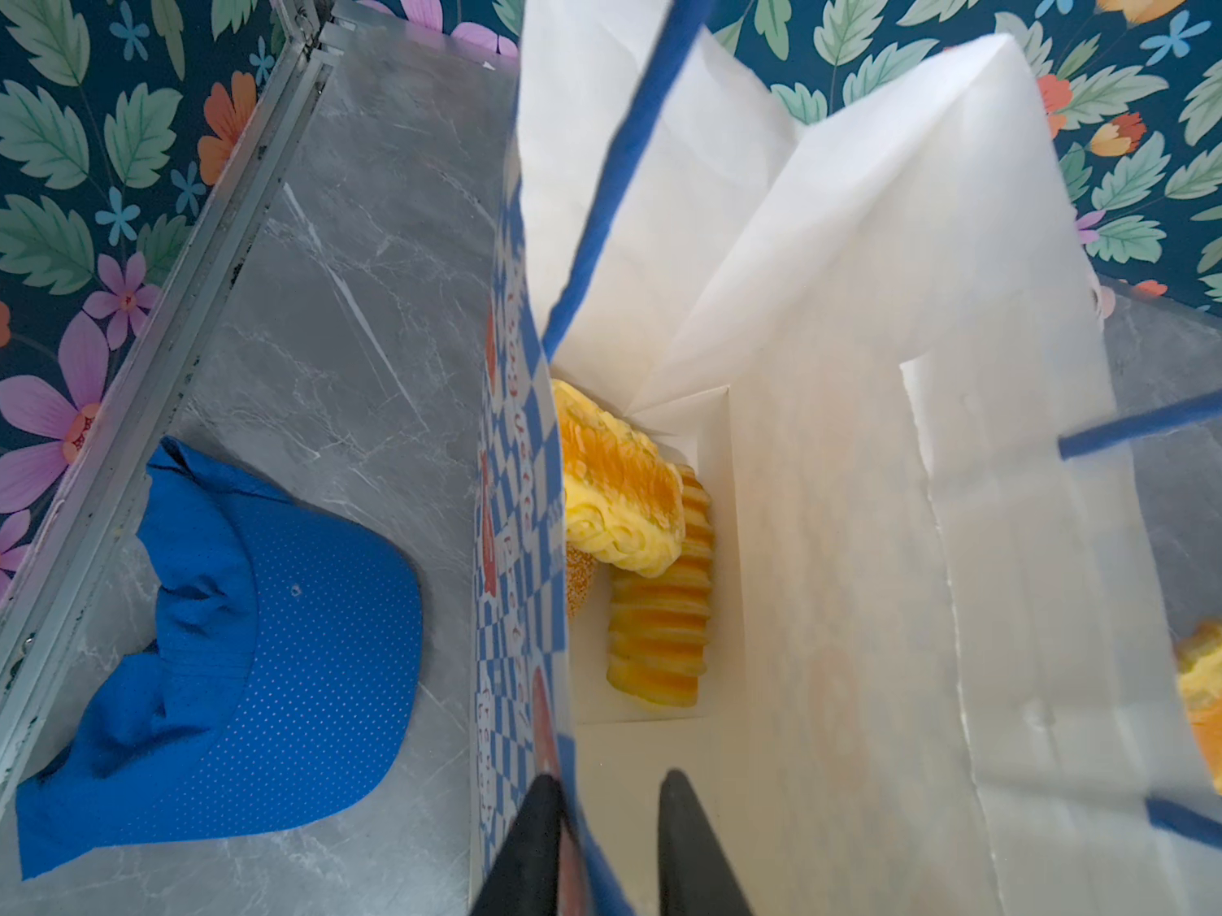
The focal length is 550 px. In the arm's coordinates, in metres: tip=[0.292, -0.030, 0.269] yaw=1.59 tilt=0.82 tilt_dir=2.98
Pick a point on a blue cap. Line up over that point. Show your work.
Blue cap: pixel (241, 733)
Going straight down, the gripper lands at: (529, 727)
Gap right in the picture: about -0.148 m
Gap up in the picture: about 0.001 m
Picture right, in the arm's axes = (cos(yaw), sin(yaw)) = (cos(1.59), sin(1.59)) = (-0.019, 1.000)
Picture up, in the arm's axes = (-sin(yaw), cos(yaw)) = (-1.000, -0.019)
Move = gap right * picture right + gap up * picture up = -0.148 * (-0.019, 1.000) + 0.001 * (-1.000, -0.019) = (0.002, -0.148) m
New position = tip + move = (0.292, -0.030) + (0.002, -0.148) = (0.294, -0.178) m
Distance to move = sqrt(0.002^2 + (-0.148)^2) = 0.148 m
Already lined up (within 0.02 m)? 0.148 >= 0.02, so no
